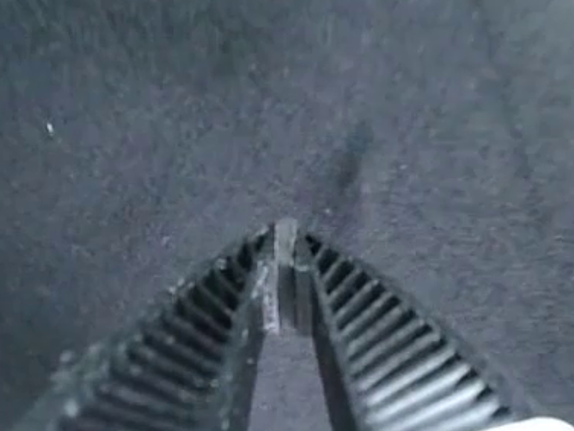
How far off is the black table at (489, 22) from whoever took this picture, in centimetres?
Estimated at 14.3 cm.
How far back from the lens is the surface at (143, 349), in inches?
It's 3.8 in away.
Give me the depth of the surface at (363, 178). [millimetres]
Maybe 148 mm.
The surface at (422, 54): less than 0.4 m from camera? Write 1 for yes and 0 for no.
1
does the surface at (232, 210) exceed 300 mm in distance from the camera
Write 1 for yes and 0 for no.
0
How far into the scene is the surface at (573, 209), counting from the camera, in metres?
The surface at (573, 209) sits about 0.153 m away.
